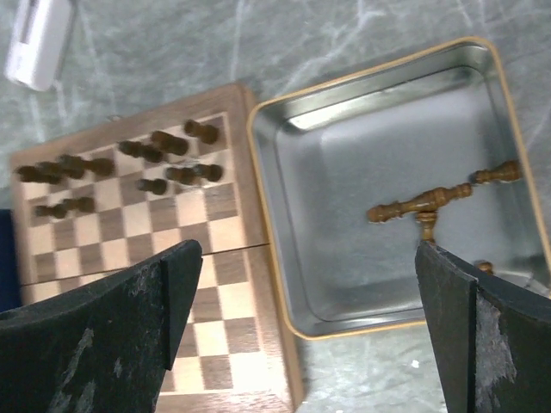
To be in line with the dark pawn near column 151, row 185, the fingertips should slide 14.6 centimeters left.
Measured sideways from the fingers, the position of the board near column 235, row 373 is 6.9 centimeters left.
The approach-axis offset between the TCP and the board near column 235, row 373 is 1.3 centimeters.
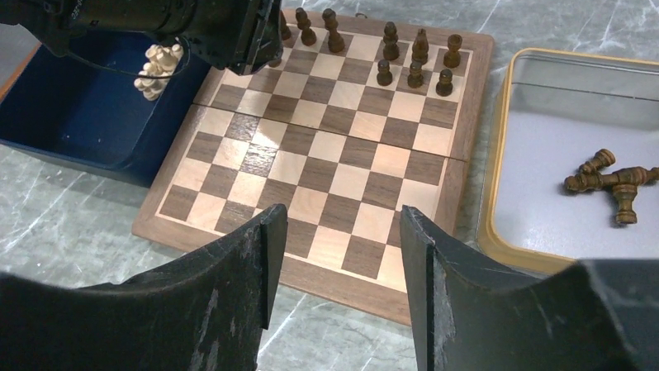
To be in line with the dark pawn near column 443, row 87, the fingertips should slide 8.7 centimeters right.
Measured sideways from the fingers, the position of the dark blue tray near column 78, row 119 is 32.9 centimeters left.
The approach-axis offset between the TCP and the board near column 302, row 137 is 16.6 centimeters.
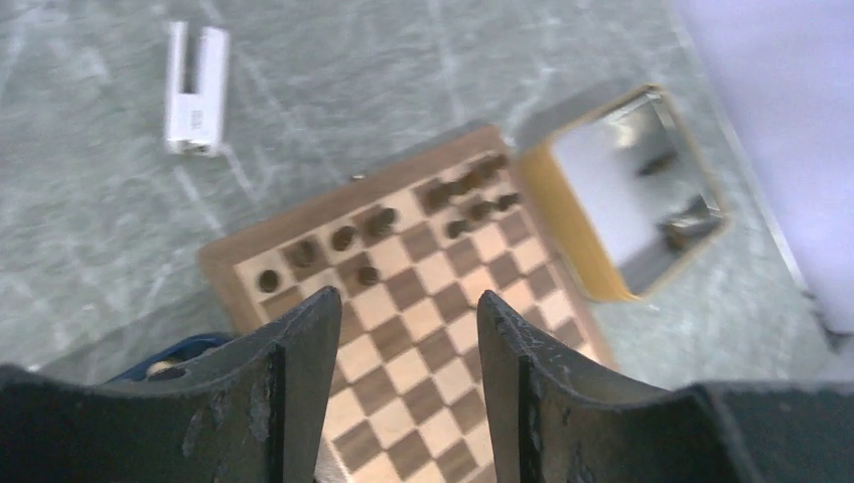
To be in line with the dark pawn near column 345, row 233, the fingertips should slide 6.0 centimeters left.
Measured sideways from the fingers, the position of the board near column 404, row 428 is 1.1 centimeters left.
The approach-axis offset between the TCP and the dark pawn near column 345, row 233 is 14.7 centimeters.
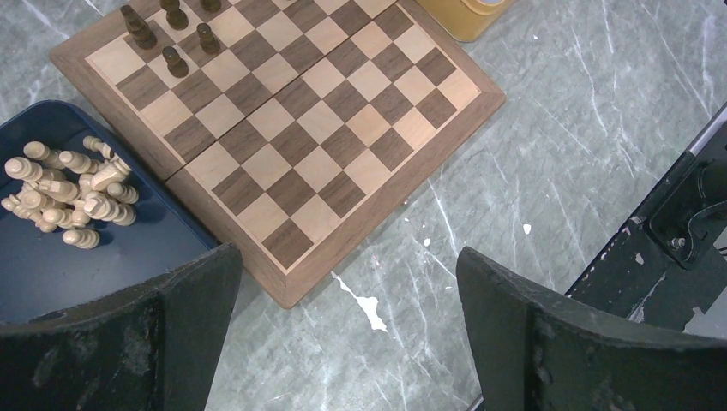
To be in line with the yellow tray near column 465, row 16, the fingertips should slide 10.5 centimeters right.
Measured sideways from the fingers, the position of the dark pawn near column 177, row 66 is 14.6 centimeters left.
The approach-axis offset between the TCP and the dark pawn near column 177, row 66 is 19.6 centimeters.
